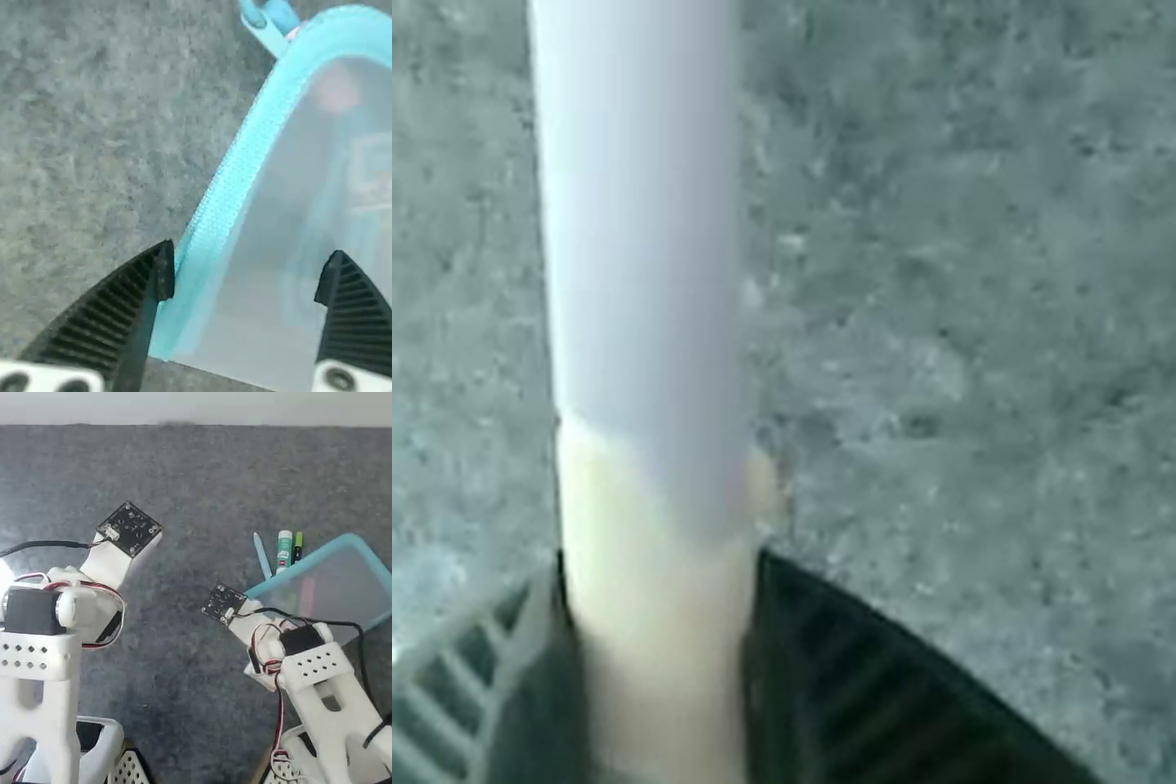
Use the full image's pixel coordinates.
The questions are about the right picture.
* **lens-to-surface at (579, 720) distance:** 12.4 cm
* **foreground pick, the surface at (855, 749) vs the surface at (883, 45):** the surface at (855, 749)
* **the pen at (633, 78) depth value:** 10.4 cm
